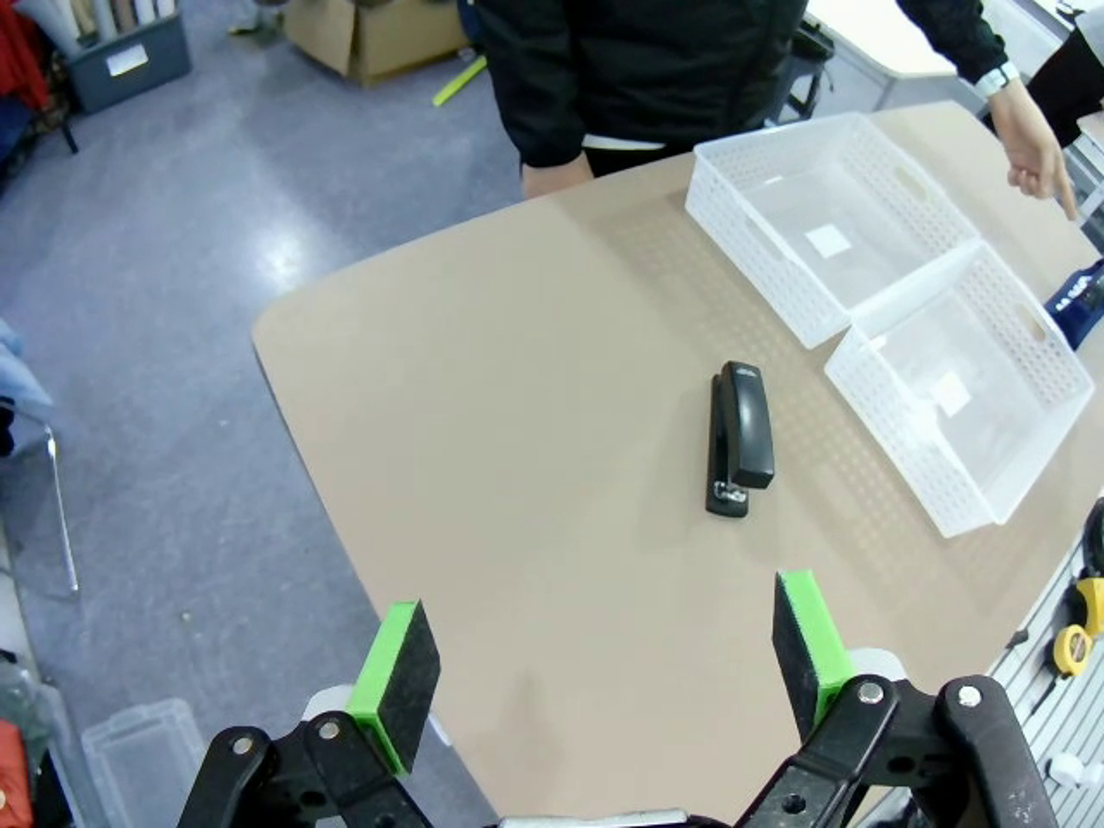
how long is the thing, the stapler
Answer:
11.9 centimetres
